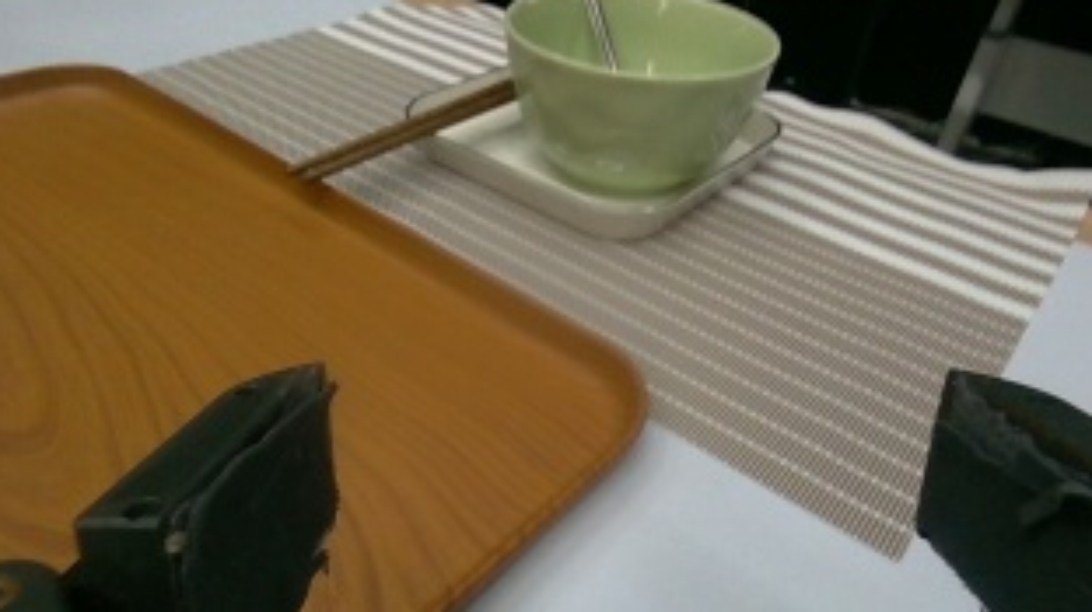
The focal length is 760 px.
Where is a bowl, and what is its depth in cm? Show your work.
Position in the image: (631, 127)
Edge pixels: (519, 90), (761, 90)
Size in the image = 761 - 519 = 242 px
True size ≈ 9.9 cm
Depth = focal length × true size / size in the image = 760 × 9.9 / 242 = 31.1 cm
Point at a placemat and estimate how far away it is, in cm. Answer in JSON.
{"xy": [855, 278], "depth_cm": 31.6}
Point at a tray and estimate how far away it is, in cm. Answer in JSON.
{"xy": [82, 260], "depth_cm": 28.3}
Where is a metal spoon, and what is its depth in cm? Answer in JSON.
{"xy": [600, 26], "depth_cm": 36.8}
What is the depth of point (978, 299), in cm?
31.0
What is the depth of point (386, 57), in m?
0.465
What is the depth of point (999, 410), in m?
0.081
